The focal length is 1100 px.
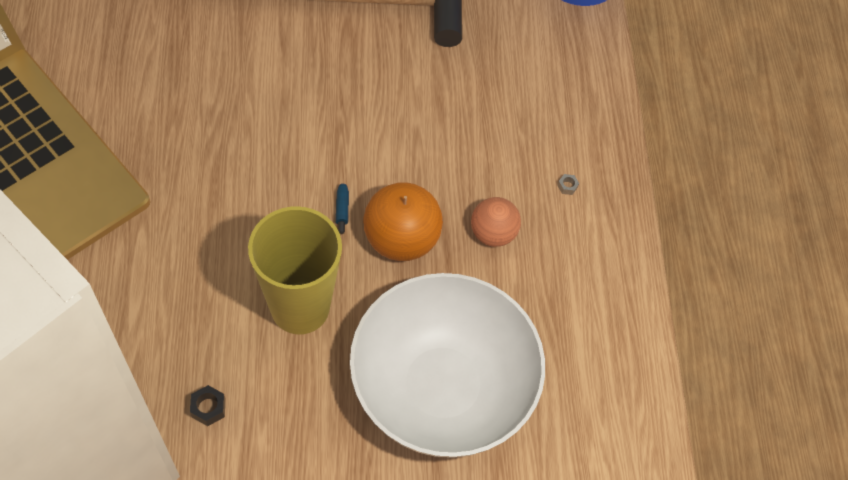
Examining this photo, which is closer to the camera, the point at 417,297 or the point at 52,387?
the point at 52,387

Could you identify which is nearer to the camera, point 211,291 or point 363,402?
point 363,402

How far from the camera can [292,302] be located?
0.829 metres

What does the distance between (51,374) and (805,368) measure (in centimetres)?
133.3

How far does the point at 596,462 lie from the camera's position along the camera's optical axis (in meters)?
0.868

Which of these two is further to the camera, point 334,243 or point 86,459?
point 334,243

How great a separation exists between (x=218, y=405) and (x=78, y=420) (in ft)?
0.756

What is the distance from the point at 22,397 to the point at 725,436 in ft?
4.042

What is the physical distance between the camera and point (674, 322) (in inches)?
65.85

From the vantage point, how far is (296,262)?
2.934 feet

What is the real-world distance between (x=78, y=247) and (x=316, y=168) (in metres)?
0.215

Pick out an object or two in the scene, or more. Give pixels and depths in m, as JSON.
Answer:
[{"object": "nut", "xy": [203, 396], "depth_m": 0.864}]

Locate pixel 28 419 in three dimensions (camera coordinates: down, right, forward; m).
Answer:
(0.095, -0.210, 0.583)

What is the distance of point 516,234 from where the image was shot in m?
0.933

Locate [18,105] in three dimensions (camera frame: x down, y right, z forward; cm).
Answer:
(-12.0, -36.1, 97.4)

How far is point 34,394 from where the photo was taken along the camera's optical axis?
569mm

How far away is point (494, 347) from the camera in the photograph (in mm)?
896

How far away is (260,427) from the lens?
2.833 feet
